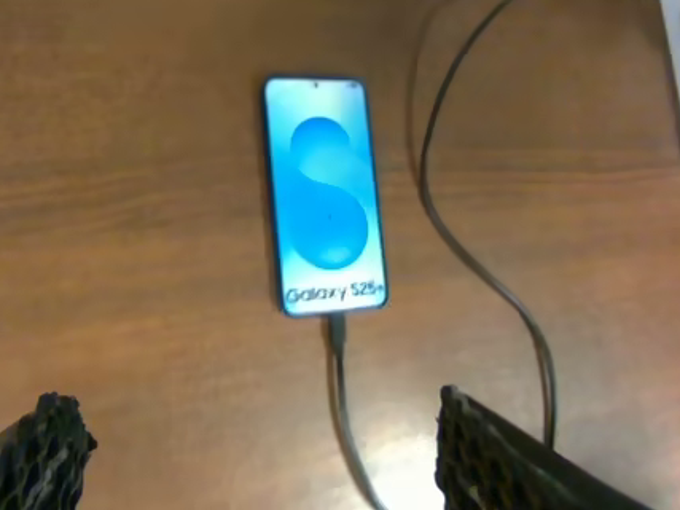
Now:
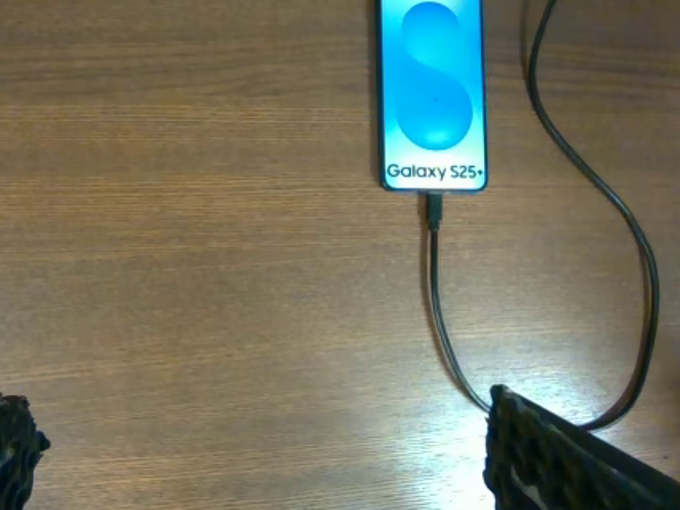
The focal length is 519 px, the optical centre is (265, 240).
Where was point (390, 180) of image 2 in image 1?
[291, 306]
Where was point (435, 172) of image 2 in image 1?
[336, 293]
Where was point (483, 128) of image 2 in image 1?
[379, 241]
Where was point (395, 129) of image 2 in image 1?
[291, 252]
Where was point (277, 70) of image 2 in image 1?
[163, 200]
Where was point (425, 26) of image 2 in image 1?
[315, 142]
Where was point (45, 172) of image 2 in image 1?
out of view
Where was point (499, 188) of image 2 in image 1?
[398, 300]
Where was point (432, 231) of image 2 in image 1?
[337, 355]
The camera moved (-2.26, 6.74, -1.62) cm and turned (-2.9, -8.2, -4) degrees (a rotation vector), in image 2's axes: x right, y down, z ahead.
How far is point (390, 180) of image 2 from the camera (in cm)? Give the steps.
Same point in image 1: (291, 306)
Lens distortion: small
Without the rotation = (291, 306) rotated by (2.9, 8.2, 4) degrees = (362, 285)
Shift in y = 285 − 180 = 105 px
Pixels from centre = 285 − 240 = 45 px
Depth = (focal length × move down − pixels from centre × move ahead) / shift = (519 × 6.74 − 45 × (-1.62)) / 105 = (3498.06 − (-72.9)) / 105 = 3570.96 / 105 = 34.0 cm
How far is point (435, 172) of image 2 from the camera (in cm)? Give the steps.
Same point in image 1: (336, 293)
Lens distortion: small
Without the rotation = (336, 293) rotated by (2.9, 8.2, 4) degrees = (410, 275)
Shift in y = 275 − 172 = 103 px
Pixels from centre = 275 − 240 = 35 px
Depth = (focal length × move down − pixels from centre × move ahead) / shift = (519 × 6.74 − 35 × (-1.62)) / 103 = (3498.06 − (-56.7)) / 103 = 3554.76 / 103 = 34.5 cm
